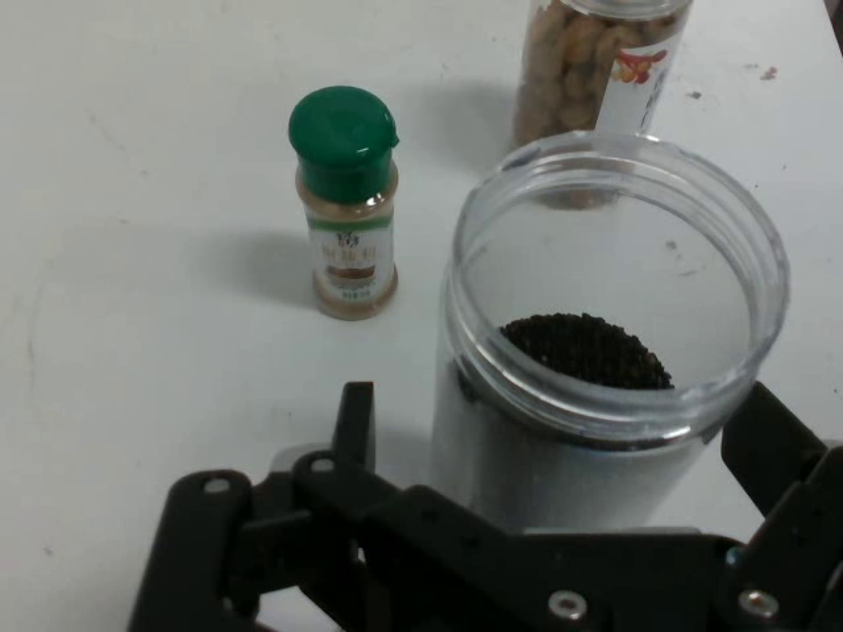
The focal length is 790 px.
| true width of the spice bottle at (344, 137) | 0.032 m |
